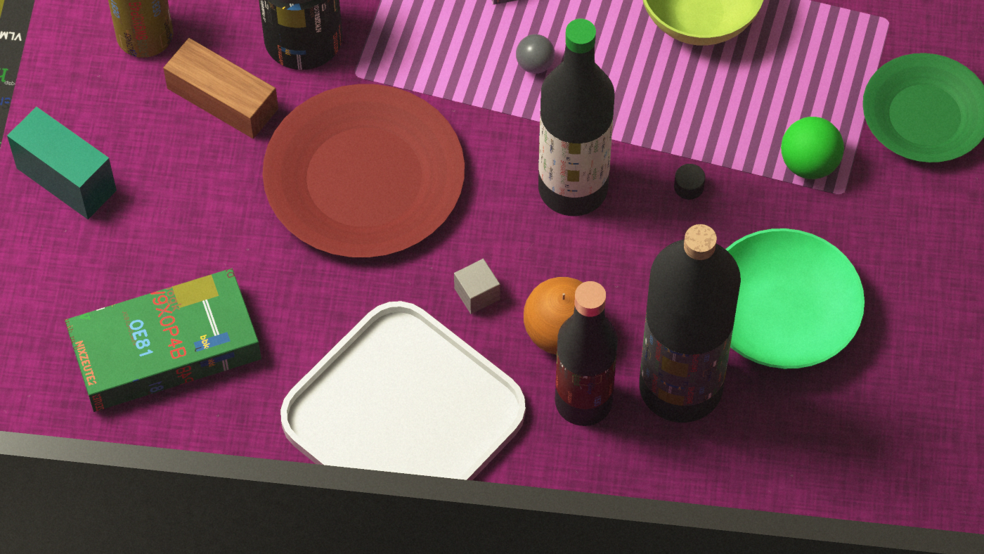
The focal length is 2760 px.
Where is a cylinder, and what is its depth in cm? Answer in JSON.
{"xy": [689, 181], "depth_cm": 297.3}
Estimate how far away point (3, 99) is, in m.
4.06
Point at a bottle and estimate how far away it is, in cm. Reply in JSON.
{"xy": [575, 127], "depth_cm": 282.0}
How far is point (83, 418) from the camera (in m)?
2.86
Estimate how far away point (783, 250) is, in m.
2.94
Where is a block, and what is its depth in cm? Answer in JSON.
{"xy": [62, 162], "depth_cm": 293.2}
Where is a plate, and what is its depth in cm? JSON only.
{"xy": [926, 107], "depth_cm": 303.9}
